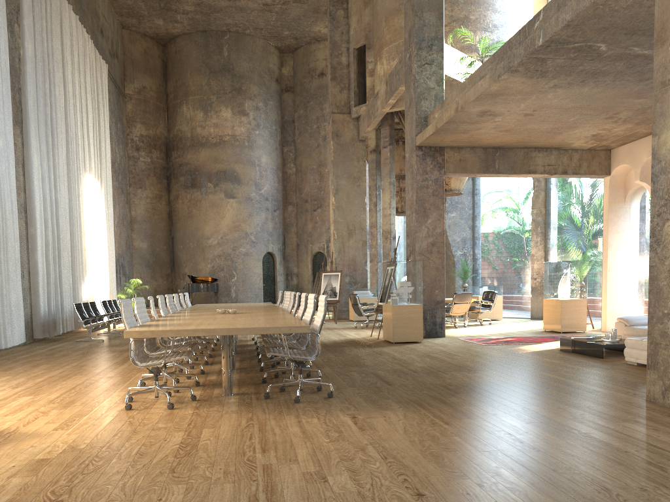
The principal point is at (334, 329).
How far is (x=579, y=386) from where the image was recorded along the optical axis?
6.07 metres

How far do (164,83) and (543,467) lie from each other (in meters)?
25.8

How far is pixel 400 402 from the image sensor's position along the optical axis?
541 cm

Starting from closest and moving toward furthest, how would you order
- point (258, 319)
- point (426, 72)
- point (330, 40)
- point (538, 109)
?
1. point (258, 319)
2. point (538, 109)
3. point (426, 72)
4. point (330, 40)

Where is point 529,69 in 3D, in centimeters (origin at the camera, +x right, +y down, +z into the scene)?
(252, -335, 743)

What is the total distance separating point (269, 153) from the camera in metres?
24.9

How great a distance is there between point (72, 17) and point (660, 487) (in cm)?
1788

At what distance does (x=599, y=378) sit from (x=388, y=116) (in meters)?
13.0

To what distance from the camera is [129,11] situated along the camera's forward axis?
21.7 meters

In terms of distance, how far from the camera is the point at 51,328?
13011 millimetres

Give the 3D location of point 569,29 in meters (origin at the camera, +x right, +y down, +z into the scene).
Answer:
(2.55, -3.26, 6.25)

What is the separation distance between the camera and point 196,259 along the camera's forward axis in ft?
79.8

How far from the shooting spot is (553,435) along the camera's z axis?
4.18 metres

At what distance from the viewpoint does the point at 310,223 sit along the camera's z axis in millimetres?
25555

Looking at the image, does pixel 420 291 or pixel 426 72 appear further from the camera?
pixel 420 291

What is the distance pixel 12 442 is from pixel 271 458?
204 cm

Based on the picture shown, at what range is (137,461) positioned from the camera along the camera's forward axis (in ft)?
12.3

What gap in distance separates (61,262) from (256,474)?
40.2ft

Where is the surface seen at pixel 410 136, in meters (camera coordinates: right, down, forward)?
(1.54, -3.92, 11.74)

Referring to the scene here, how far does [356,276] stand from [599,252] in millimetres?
23470

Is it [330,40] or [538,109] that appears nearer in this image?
[538,109]

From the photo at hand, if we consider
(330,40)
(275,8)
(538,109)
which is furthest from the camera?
(275,8)

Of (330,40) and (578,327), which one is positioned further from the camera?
(330,40)
